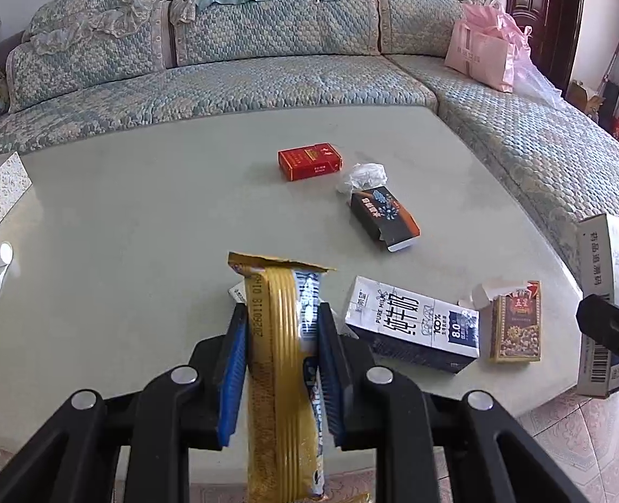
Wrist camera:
Q1. Tell me the distance from the viewpoint to the surface at (303, 275).
A1. 4.3 inches

Q2. Guess how far the surface at (254, 89) is from the lens.
A2. 36.4 inches

Q3. Can you tell if the surface at (331, 143) is more than 12 inches away from the camera?
A3. Yep

Q4. Work out how far the surface at (108, 416) is from the camera's viewpoint.
A4. 2.5 inches

Q5. How far does the surface at (214, 156) lie from the point of view of this shot?
A5. 21.3 inches

Q6. Please give distance of the surface at (214, 156) from the surface at (501, 466).
A6. 22.5 inches

Q7. How far does the surface at (501, 466) lie from the point of view of this shot?
A7. 1.8 inches

